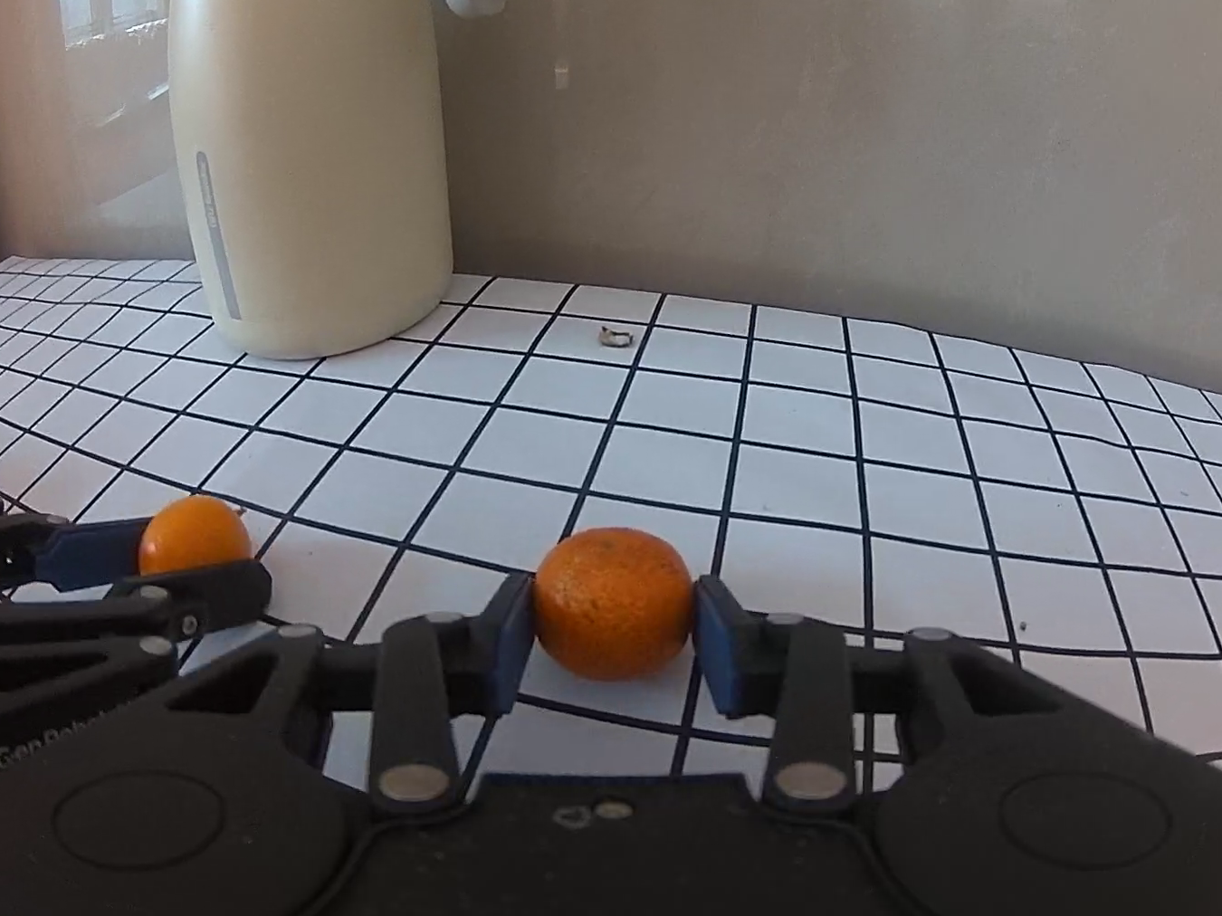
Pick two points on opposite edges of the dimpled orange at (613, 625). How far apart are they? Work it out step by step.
Physical size ≈ 3.3 cm
Edges: (613, 527), (613, 681)
Size in the image = 681 - 527 = 154 px
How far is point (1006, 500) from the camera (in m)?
0.219
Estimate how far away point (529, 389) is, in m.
0.273
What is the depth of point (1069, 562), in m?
0.193
